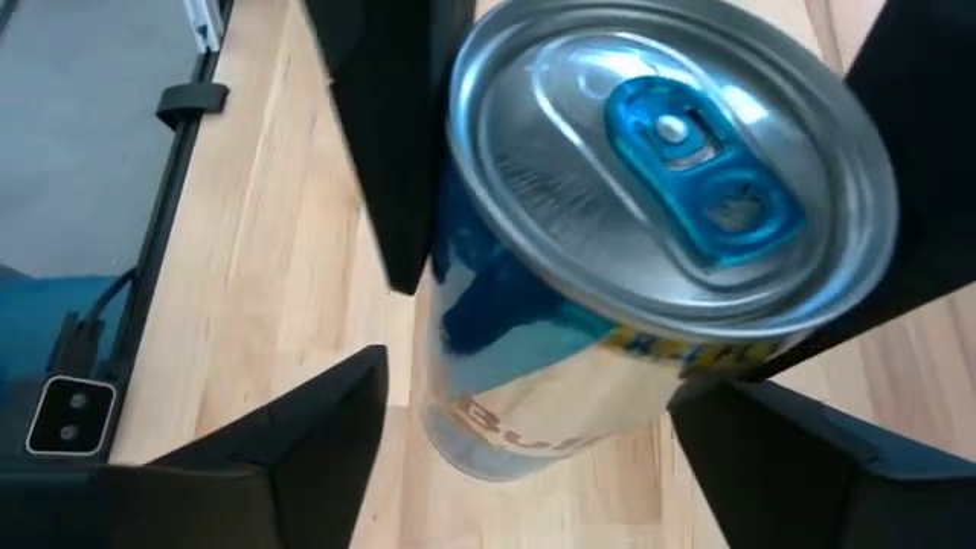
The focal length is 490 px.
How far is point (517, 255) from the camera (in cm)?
5.2
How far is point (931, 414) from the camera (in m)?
0.248
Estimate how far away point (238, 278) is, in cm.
34.4
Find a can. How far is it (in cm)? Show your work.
Location: (607, 205)
Endpoints: (435, 240), (894, 240)
Span in pixels = 894 - 435 = 459 px
Actual span ~ 5.1 cm
Distance from the camera = focal length * actual span / span in pixels = 490 * 5.1 / 459 = 5.4 cm
